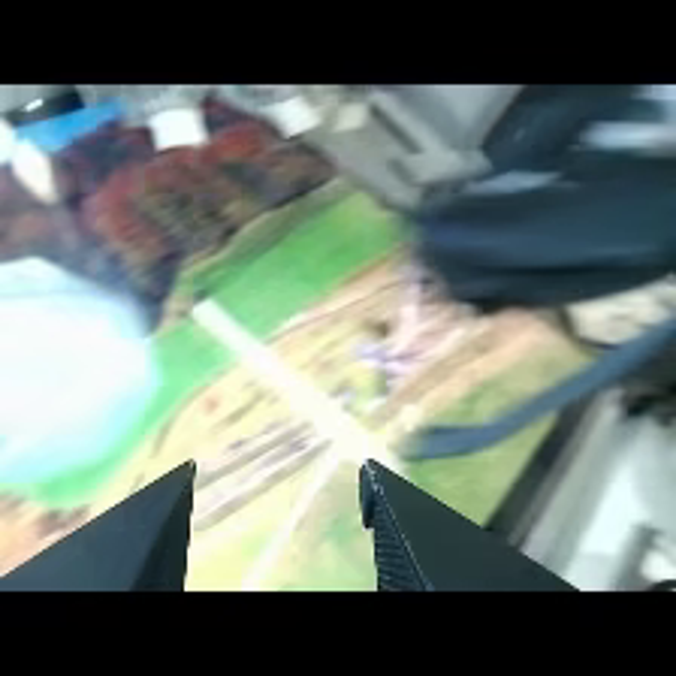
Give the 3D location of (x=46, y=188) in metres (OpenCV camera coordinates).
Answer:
(-0.348, -0.211, 0.945)

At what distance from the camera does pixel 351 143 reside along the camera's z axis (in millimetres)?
1339

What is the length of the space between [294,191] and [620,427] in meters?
0.587

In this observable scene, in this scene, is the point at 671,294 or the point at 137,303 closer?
the point at 137,303

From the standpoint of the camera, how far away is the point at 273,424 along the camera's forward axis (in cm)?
82.4

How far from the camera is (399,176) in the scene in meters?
1.341

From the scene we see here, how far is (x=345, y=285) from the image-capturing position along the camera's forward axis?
1.017 m

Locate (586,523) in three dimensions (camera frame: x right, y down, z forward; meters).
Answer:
(0.326, 0.207, 0.864)

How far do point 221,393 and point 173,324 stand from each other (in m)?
0.112

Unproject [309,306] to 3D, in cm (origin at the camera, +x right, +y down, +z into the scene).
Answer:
(-0.6, -5.9, 96.8)

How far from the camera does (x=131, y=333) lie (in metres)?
0.842

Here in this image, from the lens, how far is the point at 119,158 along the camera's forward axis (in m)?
1.031

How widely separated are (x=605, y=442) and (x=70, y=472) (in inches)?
27.02

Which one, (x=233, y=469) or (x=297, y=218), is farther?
(x=297, y=218)

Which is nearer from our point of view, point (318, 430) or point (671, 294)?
point (318, 430)

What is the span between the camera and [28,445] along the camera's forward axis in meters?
0.712

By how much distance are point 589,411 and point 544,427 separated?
0.090 meters

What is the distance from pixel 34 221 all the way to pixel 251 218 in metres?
0.297

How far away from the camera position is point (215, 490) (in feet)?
2.444

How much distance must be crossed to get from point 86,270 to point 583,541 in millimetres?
674

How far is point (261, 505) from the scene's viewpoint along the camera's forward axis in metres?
0.751
